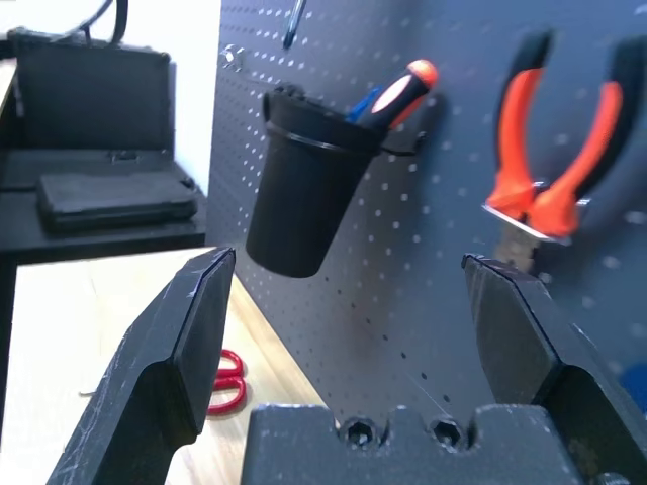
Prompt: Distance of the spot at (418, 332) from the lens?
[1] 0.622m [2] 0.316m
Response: 2

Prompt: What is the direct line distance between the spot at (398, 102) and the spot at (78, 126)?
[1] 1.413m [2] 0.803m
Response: 1

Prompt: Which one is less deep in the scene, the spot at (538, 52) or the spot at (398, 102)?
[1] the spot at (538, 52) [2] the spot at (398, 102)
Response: 1

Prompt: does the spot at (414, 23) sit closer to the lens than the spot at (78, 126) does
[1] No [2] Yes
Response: 2

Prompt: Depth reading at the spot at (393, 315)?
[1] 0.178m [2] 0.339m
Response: 2

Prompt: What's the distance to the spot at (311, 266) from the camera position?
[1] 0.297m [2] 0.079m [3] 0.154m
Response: 1

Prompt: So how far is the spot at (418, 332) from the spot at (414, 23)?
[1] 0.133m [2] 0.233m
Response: 2

